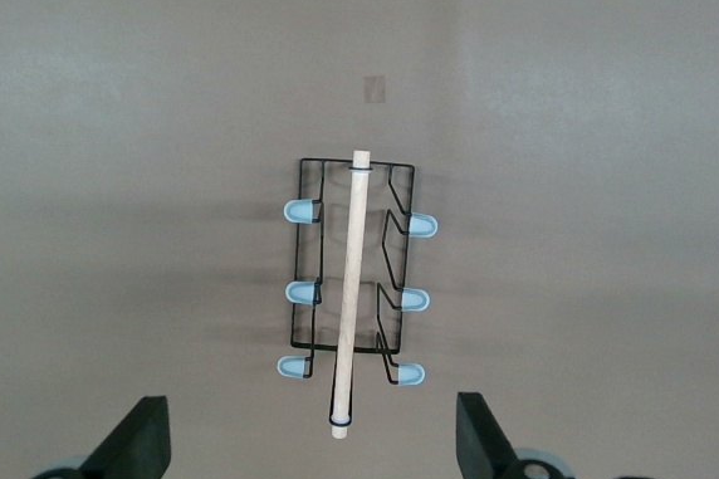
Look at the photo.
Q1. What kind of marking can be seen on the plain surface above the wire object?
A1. A small, darker rectangular patch

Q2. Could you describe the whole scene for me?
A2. A black wire frame with light blue rounded tips lies on a plain greyish-beige surface, with a pale wooden rod running along its middle. Two dark gripper fingers reach in from the bottom edge of the photo.

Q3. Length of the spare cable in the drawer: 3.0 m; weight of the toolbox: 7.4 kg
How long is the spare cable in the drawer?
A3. The spare cable in the drawer is 3.0 m long.

Q4. What's the spacing between the jaw tips and the rack at (352, 289)?
A4. Approx. 9.6 inches

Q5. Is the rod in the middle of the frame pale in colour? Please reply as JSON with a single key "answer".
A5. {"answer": "yes"}

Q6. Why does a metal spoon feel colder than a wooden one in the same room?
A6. Metal conducts heat away from your hand much faster than wood does.

